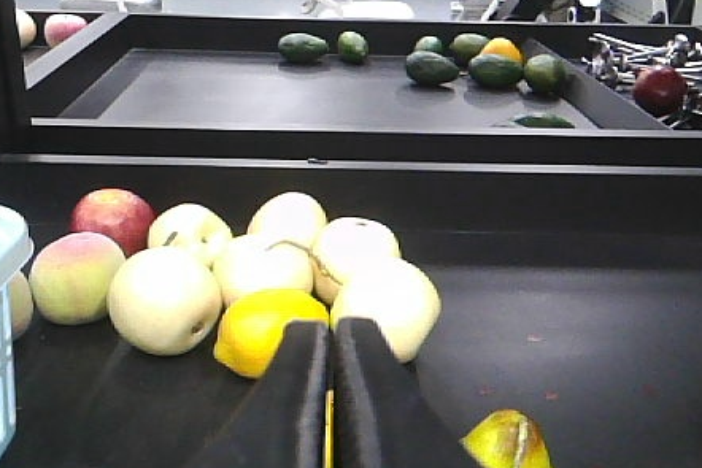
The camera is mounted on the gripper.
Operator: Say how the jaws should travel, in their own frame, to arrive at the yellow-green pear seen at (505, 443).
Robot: Right by 95 millimeters, down by 203 millimeters, forward by 231 millimeters.
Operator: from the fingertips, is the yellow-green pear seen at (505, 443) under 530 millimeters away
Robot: Yep.
